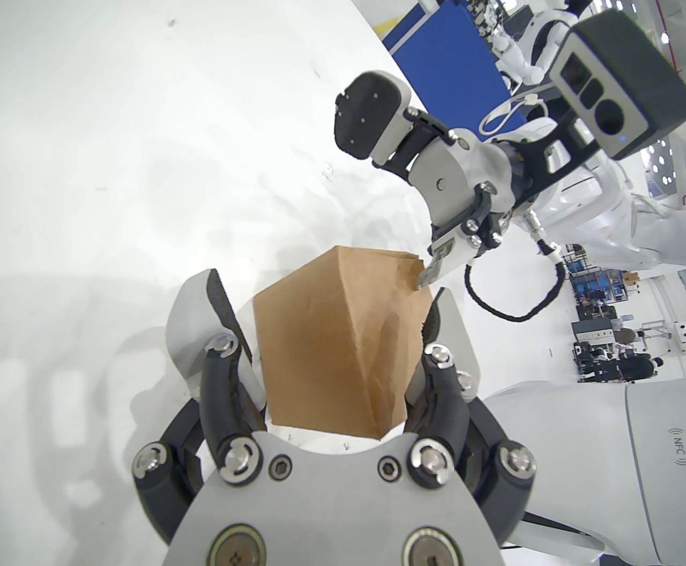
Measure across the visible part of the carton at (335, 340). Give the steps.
Physical size ≈ 8.4 cm
Endpoints: (322, 431), (350, 247)
Size in the image = sqrt((350 - 322)^2 + (431 - 247)^2) = 186 px
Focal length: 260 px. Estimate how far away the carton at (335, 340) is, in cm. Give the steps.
Distance from the camera = focal length * physical size / size in the image = 260 * 8.4 / 186 = 11.7 cm
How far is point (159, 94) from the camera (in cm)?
15.9
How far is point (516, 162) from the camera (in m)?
0.196
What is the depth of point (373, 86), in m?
0.158
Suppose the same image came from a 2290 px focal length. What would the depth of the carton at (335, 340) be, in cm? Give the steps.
Distance from the camera = focal length * physical size / size in the image = 2290 * 8.4 / 186 = 103.4 cm
